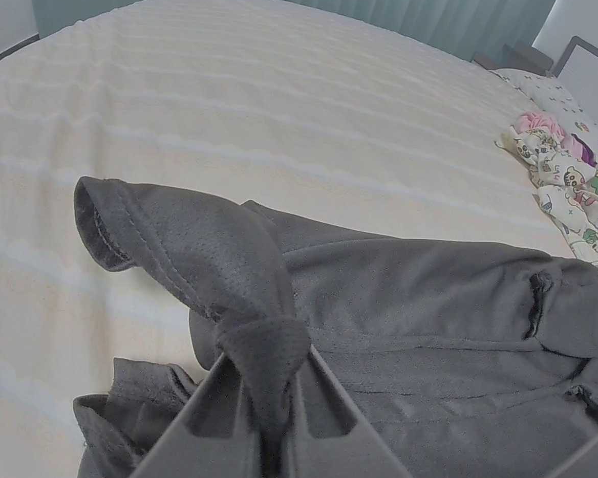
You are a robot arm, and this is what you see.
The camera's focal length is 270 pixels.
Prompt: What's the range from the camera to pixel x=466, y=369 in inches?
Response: 6.4

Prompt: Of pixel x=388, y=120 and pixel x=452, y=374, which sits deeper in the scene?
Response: pixel x=388, y=120

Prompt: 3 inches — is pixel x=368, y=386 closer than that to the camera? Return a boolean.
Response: false

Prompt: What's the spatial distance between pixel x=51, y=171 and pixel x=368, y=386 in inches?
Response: 11.1

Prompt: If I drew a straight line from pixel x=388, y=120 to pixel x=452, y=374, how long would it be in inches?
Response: 12.8

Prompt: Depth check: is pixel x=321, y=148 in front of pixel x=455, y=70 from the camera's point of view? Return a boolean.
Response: true

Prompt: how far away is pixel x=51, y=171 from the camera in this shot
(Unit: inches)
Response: 6.3

